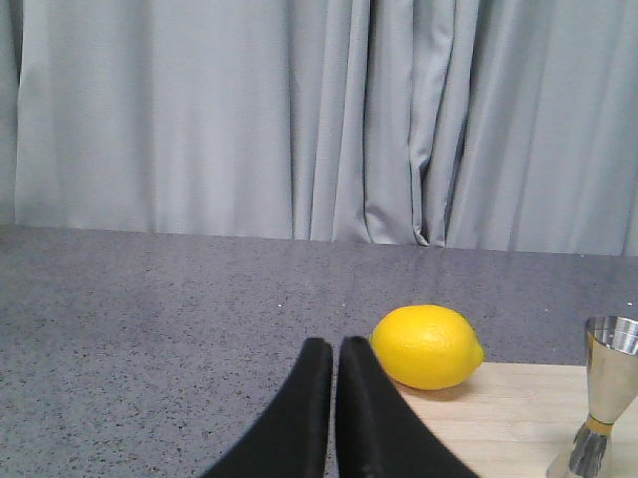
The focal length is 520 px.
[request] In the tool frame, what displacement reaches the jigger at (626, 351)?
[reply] 17.8 centimetres to the right, 10.9 centimetres down, 17.0 centimetres forward
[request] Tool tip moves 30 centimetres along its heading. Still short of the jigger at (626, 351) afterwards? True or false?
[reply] false
